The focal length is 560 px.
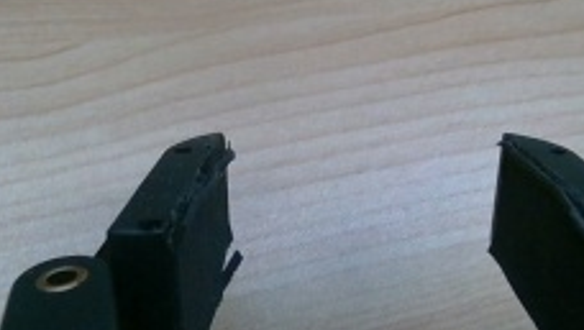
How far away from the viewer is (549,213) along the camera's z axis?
0.082 meters

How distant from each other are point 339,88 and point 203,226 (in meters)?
0.083

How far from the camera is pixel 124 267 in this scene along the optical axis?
7.2cm

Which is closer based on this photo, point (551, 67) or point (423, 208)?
point (423, 208)

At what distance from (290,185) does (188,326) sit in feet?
0.214

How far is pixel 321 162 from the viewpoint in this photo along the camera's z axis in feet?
0.469

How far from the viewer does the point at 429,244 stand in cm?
13.4

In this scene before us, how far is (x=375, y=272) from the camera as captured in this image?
129 mm

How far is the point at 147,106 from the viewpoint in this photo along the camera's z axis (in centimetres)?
14.6

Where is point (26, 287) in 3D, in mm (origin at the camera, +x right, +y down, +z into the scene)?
(-31, 14, 66)

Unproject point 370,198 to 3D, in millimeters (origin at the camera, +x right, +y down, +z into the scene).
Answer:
(20, 8, 139)

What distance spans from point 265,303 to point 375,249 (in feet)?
0.096

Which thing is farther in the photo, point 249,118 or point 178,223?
point 249,118

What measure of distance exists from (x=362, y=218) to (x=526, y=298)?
5.1 centimetres

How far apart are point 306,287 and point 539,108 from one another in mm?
90

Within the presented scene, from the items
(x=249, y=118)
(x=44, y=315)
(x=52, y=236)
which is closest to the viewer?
(x=44, y=315)

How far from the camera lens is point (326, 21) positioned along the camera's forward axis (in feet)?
0.556

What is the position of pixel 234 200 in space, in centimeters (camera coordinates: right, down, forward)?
(-1.4, 0.9, 13.5)

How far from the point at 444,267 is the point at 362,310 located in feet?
0.076

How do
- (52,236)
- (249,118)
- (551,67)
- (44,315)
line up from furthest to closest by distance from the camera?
(551,67), (249,118), (52,236), (44,315)

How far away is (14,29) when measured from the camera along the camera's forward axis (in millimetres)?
155

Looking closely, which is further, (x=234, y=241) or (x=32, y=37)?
(x=32, y=37)

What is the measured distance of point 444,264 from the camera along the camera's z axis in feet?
0.433
